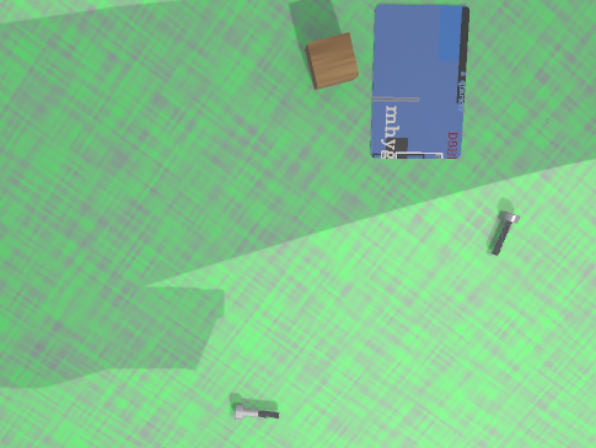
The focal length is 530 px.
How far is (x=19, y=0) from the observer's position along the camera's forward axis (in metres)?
0.29

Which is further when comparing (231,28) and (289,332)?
(289,332)

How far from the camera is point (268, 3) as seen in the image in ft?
0.97

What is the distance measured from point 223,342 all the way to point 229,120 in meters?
0.14

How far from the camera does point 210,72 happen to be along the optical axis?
0.30 metres

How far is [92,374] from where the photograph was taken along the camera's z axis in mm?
329

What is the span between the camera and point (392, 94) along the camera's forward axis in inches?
12.09

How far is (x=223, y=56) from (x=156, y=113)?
0.05 m

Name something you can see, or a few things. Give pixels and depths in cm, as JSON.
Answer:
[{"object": "cube", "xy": [332, 60], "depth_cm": 28.1}, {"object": "bolt", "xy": [253, 412], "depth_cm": 33.0}, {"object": "card", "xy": [419, 80], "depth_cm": 30.6}]

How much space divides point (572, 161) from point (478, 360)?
0.443ft

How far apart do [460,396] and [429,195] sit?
0.440 feet

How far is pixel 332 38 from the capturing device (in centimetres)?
27.9

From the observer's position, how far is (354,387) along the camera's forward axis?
33.7 centimetres

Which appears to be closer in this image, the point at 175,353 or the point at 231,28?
the point at 231,28

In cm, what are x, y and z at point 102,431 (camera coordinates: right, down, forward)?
(-12.6, 13.3, 33.5)

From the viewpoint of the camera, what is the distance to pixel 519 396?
0.34 metres

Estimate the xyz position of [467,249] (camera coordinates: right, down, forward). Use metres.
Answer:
(0.104, 0.016, 0.325)
